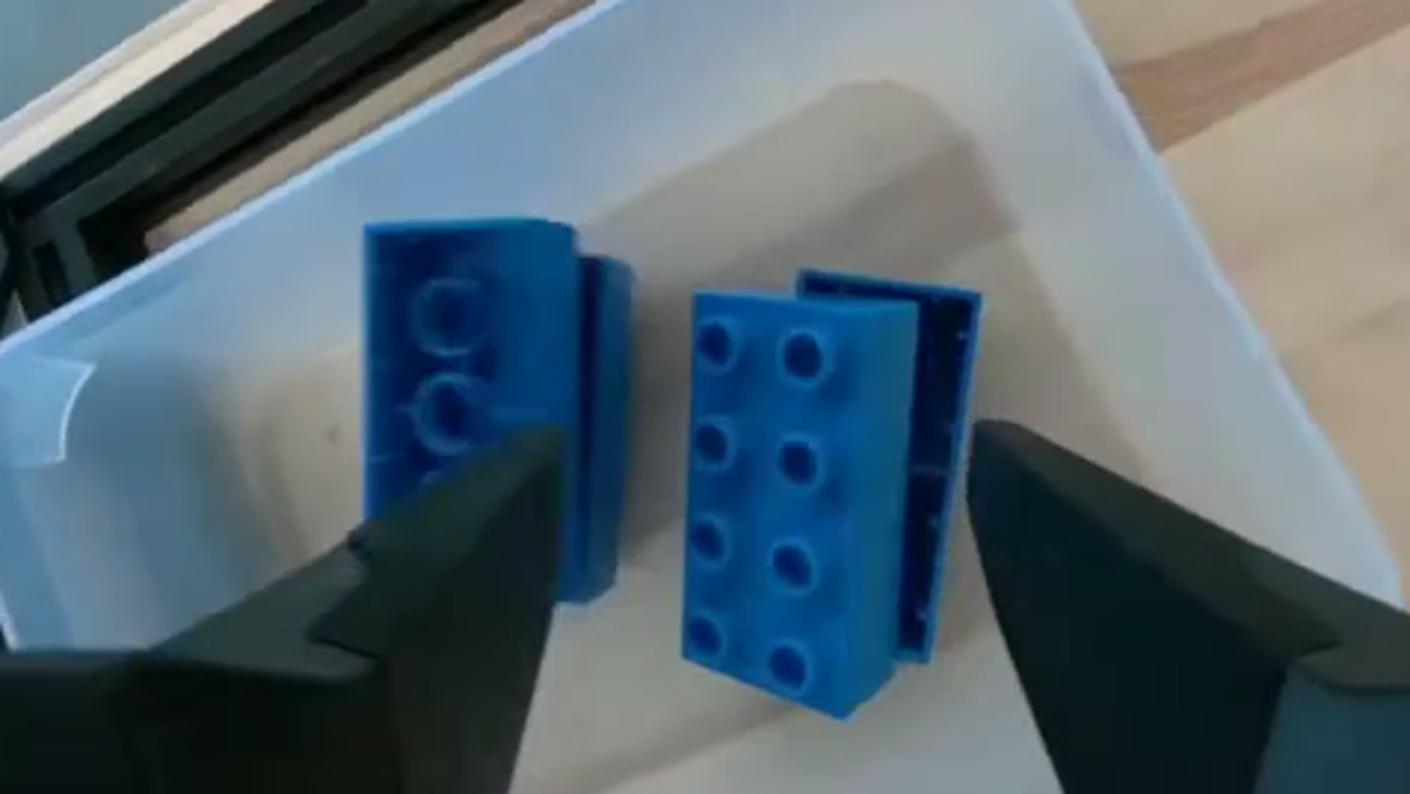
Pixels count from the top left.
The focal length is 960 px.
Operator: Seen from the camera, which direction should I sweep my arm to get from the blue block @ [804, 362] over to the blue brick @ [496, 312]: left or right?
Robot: Left
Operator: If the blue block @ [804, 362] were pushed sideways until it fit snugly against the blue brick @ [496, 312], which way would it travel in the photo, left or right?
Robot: Left
